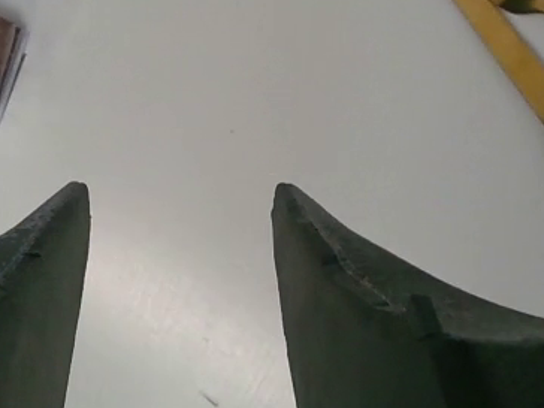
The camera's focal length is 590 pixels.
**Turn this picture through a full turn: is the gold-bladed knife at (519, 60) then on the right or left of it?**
Right.

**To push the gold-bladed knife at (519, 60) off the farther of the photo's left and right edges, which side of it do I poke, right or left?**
Right.

